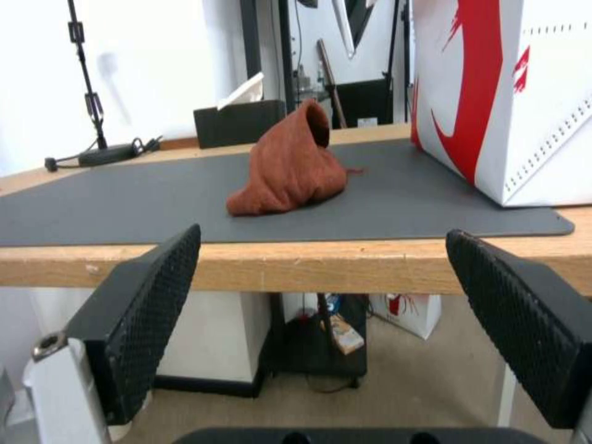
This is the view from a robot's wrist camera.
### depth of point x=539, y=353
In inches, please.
approximately 3.1 in

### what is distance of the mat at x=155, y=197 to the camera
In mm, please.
approximately 411 mm

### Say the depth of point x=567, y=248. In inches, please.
approximately 7.4 in

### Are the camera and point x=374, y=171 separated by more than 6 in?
yep

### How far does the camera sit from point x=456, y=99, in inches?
approximately 11.5 in

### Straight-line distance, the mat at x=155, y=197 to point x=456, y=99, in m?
approximately 0.376 m

